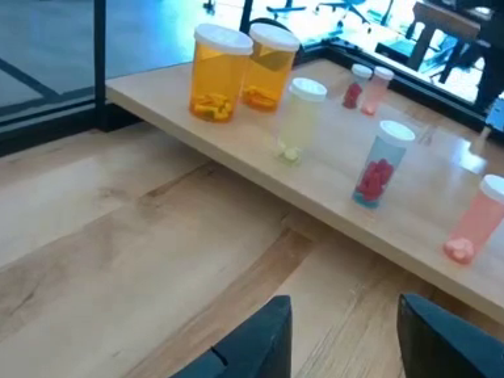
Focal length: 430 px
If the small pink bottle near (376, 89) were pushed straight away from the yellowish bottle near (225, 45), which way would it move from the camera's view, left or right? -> Right
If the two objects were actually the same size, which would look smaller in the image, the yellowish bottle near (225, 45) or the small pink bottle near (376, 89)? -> The small pink bottle
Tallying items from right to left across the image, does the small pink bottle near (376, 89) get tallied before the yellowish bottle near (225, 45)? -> Yes
